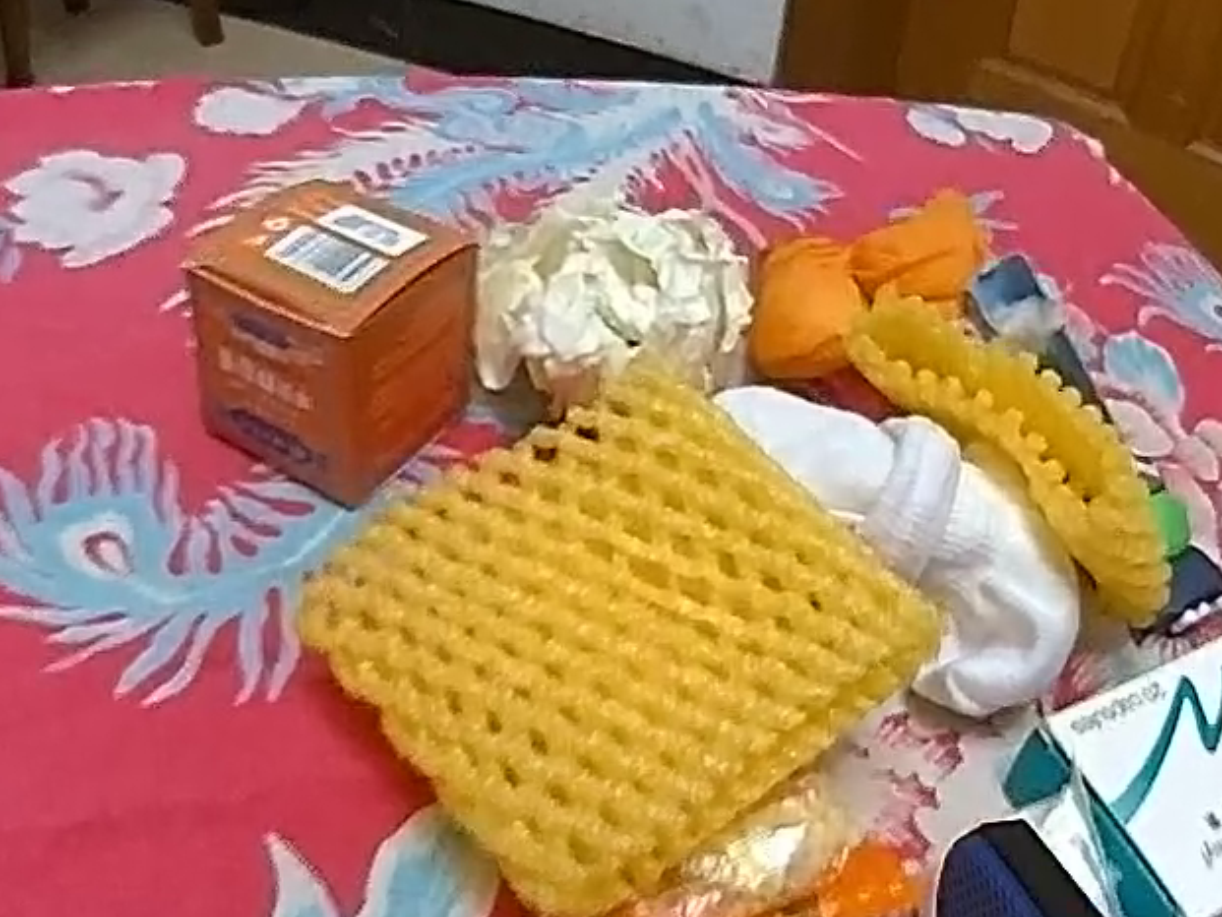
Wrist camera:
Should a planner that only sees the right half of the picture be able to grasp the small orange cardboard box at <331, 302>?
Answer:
no
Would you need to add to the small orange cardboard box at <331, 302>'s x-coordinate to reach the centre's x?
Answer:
yes
